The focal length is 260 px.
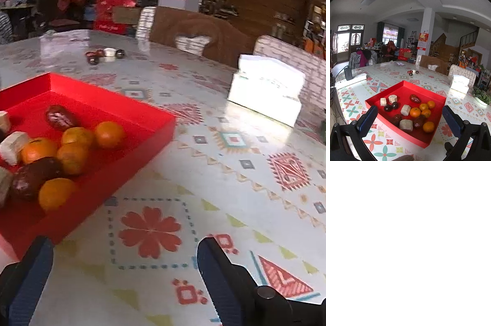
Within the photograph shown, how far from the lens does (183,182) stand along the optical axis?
0.862ft

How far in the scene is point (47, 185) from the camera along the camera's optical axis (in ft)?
0.600

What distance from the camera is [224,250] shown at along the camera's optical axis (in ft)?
0.672

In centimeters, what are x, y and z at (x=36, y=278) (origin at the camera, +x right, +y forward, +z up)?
(-4.6, 7.9, -4.3)

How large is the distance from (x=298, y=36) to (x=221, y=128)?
277.8cm

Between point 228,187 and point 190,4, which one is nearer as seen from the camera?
point 228,187

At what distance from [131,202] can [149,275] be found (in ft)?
0.248

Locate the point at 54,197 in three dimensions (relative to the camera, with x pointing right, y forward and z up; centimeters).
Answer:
(-8.1, 17.7, -2.5)

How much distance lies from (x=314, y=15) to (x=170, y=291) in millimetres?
3115

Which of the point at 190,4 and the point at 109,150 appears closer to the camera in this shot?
the point at 109,150

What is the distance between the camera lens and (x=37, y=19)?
9.195 ft

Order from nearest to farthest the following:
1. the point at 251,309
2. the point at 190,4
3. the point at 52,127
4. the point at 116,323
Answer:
1. the point at 251,309
2. the point at 116,323
3. the point at 52,127
4. the point at 190,4

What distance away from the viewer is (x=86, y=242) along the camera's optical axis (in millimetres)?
185

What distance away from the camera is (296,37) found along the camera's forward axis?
231.8cm

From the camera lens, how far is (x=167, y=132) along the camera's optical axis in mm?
293

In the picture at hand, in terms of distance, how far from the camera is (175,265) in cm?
18.5

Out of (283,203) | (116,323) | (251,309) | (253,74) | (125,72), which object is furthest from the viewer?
(125,72)

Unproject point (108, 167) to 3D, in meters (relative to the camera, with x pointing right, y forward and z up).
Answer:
(-0.044, 0.201, -0.004)

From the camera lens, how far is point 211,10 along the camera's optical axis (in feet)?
10.352

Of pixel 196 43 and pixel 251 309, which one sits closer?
pixel 251 309

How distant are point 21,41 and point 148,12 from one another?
21.64 inches

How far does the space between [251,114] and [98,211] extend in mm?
345

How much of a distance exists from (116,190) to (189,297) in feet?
0.392
